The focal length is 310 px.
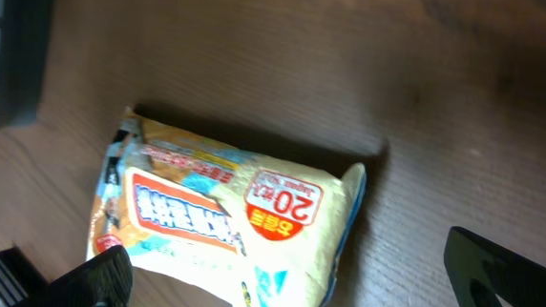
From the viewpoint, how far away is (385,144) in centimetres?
16.8

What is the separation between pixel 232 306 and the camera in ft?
0.765

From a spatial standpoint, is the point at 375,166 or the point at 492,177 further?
the point at 375,166

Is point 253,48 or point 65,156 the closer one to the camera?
point 253,48

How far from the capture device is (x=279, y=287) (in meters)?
0.158

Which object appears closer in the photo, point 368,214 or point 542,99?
point 542,99

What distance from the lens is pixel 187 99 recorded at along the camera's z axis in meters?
0.241

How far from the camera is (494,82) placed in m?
0.140

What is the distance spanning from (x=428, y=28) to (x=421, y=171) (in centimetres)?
7.2

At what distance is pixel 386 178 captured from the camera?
16.9 cm

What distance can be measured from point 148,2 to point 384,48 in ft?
0.652

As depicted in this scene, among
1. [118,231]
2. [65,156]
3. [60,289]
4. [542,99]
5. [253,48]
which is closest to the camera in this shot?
[60,289]

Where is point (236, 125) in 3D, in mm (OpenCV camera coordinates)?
(-26, -20, 218)

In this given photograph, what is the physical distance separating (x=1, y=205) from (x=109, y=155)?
0.348 metres

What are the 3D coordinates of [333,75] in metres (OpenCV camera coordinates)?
(0.035, -0.045, 0.179)

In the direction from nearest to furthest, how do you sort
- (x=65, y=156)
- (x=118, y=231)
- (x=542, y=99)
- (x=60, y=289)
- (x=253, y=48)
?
(x=60, y=289) < (x=542, y=99) < (x=253, y=48) < (x=118, y=231) < (x=65, y=156)

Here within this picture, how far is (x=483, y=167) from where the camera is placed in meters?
0.145

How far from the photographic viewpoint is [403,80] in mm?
160

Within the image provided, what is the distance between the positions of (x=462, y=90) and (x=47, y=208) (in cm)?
44.0

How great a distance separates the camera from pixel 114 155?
228 mm

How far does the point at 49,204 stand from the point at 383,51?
403 millimetres

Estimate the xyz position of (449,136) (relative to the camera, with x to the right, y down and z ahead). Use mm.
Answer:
(87, -8, 152)

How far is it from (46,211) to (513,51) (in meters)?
0.466
